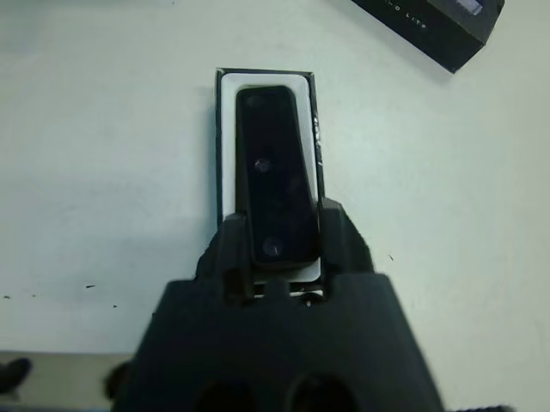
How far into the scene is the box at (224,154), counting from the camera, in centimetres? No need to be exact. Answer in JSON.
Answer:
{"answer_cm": 11}
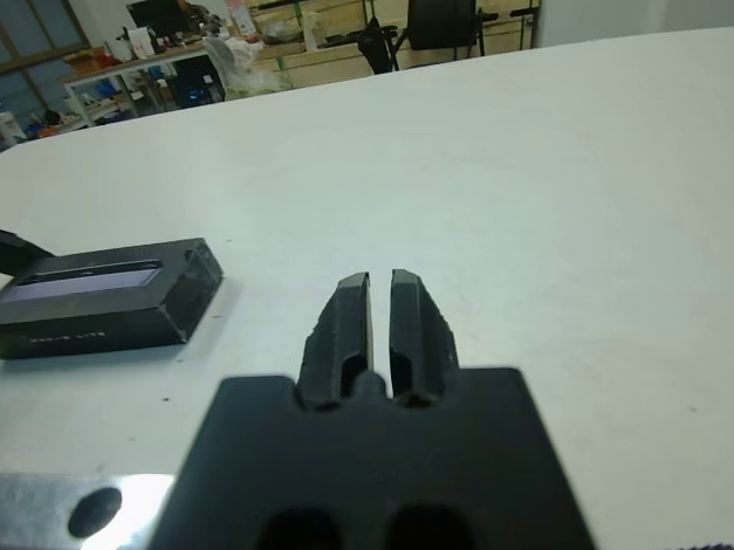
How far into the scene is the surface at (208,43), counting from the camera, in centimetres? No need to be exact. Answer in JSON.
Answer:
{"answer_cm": 244}
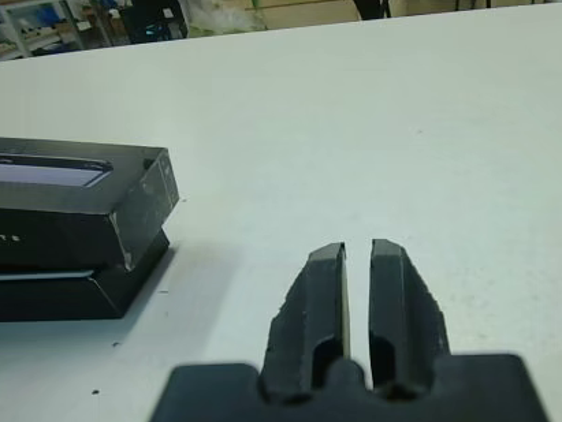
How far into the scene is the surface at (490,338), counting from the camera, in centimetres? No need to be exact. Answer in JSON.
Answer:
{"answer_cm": 12}
